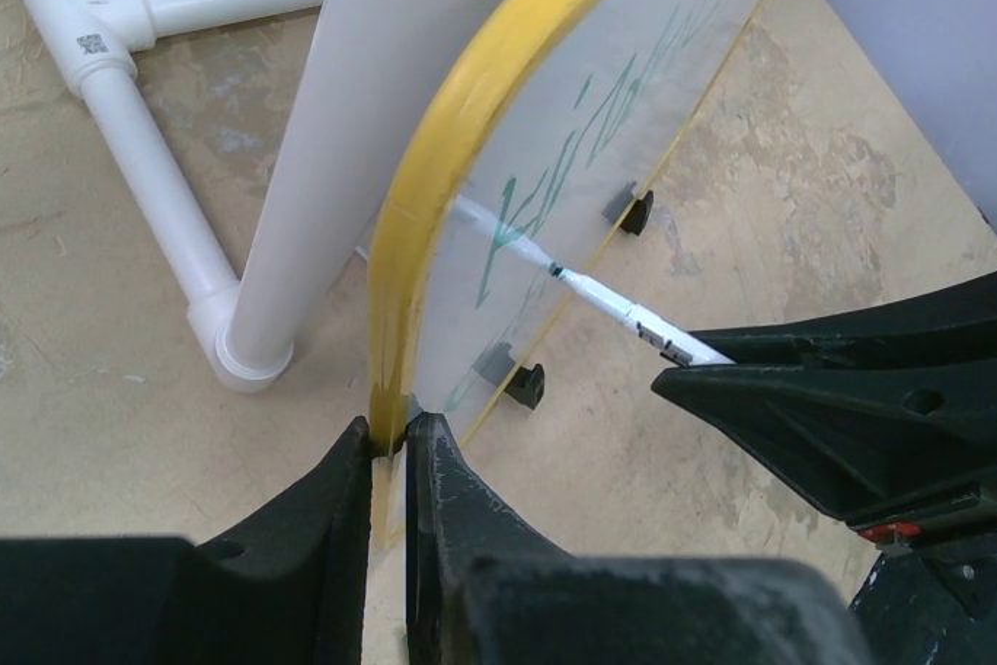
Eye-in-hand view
side-to-side offset of the marker at (680, 345) from fingertips
=> Right 9.5 cm.
From the camera, how far is the marker at (680, 345)?
=> 22.0 cm.
